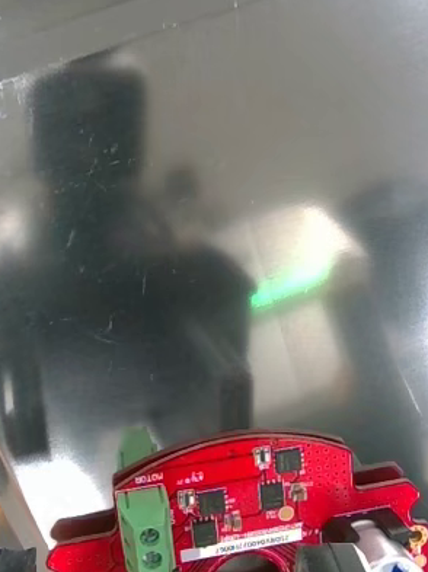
Tell me which of the point at 328,400 and the point at 40,171 sits nearer to the lens. point at 40,171
How far does the point at 275,527 lie from the point of view of this shot? Give it in metres. Digits only. 0.128
What is the depth value of the point at 194,424? Give it in metres. Digits only. 0.124
How distant is the point at 275,527 from the point at 40,171? Give it in metres. Digits only. 0.092
What's the distance to the point at 364,379 from the camera position? Give it in metres. Digits only. 0.130
What's the range from the camera to the point at 18,427? Give it in metres. Digits only. 0.116
If I drew a straight line from the point at 309,184 to the point at 18,427, how long would it be? Give it in metres. Digits only. 0.077
